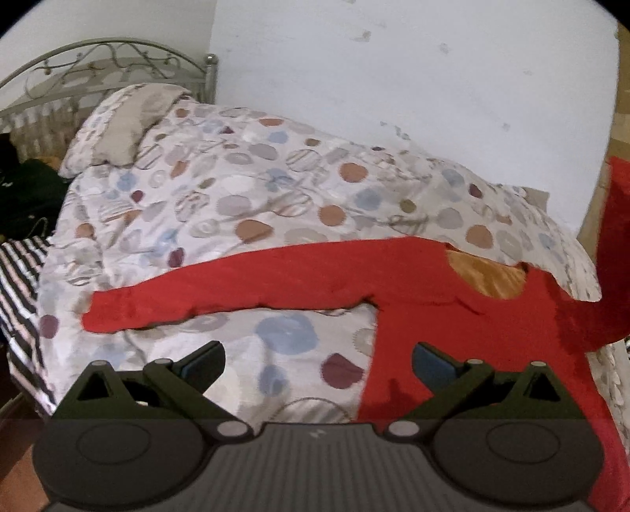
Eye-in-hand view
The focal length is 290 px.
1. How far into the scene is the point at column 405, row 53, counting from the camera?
107.9 cm
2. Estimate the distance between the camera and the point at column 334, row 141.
66.9 cm
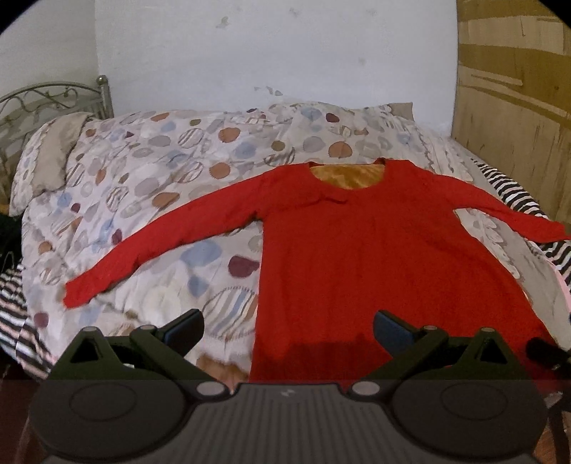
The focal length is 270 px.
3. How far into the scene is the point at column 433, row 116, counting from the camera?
131.7 cm
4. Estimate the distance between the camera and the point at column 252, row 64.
125.4 cm
